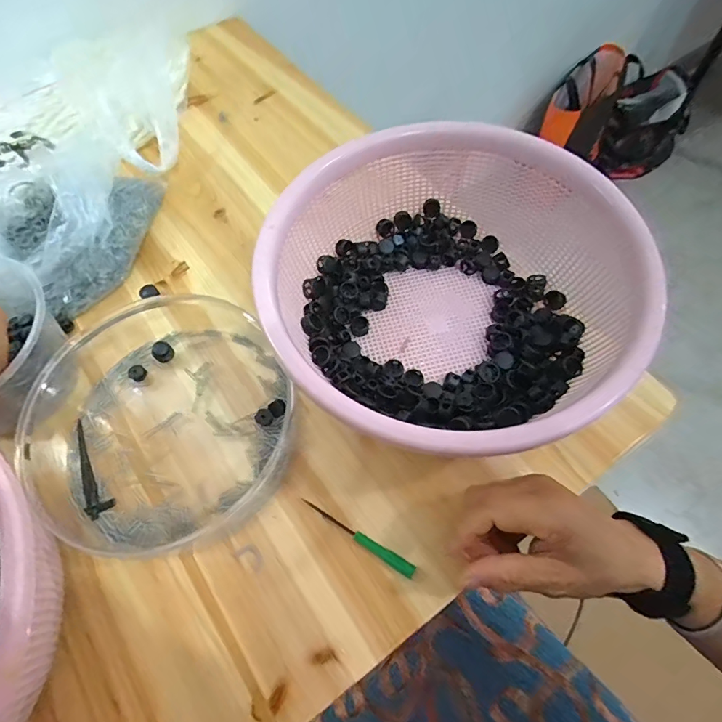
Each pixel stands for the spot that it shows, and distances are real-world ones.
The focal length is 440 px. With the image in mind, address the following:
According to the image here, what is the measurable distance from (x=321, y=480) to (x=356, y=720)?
1.215 ft

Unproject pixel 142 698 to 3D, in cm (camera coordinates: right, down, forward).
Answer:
(-14.5, 22.4, 29.4)

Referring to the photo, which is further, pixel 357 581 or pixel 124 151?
pixel 124 151

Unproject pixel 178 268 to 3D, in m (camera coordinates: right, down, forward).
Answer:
(-0.186, -0.094, 0.452)

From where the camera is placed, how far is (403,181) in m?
0.408

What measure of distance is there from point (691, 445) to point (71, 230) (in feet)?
4.331

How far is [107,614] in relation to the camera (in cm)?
31.5

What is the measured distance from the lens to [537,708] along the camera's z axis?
442 mm

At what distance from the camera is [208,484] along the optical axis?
1.153ft

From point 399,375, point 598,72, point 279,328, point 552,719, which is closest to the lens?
point 279,328

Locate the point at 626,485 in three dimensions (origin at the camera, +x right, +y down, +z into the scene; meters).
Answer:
(0.656, 0.308, 1.095)

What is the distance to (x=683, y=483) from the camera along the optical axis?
1070mm

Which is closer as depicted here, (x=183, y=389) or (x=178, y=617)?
(x=178, y=617)

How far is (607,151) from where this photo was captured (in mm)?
1537

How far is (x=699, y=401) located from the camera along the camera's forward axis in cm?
112.3

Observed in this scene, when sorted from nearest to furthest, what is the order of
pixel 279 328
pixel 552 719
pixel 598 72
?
1. pixel 279 328
2. pixel 552 719
3. pixel 598 72

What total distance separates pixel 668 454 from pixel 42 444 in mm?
1267

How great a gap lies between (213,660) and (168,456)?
15.2 cm

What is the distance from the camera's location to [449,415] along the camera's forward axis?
334mm

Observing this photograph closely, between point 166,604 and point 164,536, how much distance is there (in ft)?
0.153

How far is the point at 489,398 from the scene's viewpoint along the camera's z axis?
1.121ft

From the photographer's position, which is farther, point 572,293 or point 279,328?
point 572,293

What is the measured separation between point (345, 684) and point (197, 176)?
1.672 feet
